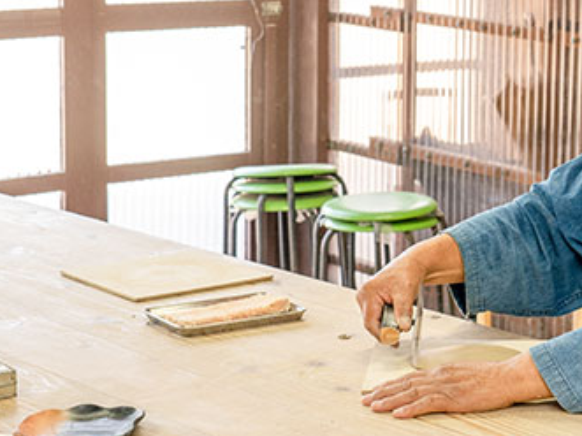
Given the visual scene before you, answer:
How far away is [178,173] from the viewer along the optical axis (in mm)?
4856

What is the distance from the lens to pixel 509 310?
2379 millimetres

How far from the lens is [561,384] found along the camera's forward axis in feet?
6.19

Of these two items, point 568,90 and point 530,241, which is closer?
point 530,241

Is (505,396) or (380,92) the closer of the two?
(505,396)

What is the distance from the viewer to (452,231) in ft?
7.69

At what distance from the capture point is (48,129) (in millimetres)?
4595

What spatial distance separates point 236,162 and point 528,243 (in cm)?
271

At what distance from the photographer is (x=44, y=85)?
15.0ft

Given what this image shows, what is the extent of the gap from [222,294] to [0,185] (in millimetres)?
2147

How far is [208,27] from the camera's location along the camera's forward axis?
4.85m

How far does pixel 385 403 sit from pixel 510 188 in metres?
2.46

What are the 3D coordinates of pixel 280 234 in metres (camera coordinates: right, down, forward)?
(-0.03, 0.05, 4.71)

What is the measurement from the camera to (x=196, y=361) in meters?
2.14

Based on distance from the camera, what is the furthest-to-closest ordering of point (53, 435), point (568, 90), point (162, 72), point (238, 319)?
point (162, 72), point (568, 90), point (238, 319), point (53, 435)

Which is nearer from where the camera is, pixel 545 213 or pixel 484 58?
pixel 545 213

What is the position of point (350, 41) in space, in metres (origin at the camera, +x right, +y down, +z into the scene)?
(0.19, -0.55, 4.84)

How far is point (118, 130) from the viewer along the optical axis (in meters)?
4.73

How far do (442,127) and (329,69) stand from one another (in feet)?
1.90

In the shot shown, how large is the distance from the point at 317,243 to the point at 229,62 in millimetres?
641

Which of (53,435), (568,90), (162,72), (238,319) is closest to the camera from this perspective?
(53,435)

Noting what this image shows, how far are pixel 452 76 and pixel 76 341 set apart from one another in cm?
243

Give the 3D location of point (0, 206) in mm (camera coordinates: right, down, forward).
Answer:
(-581, -24, 3161)
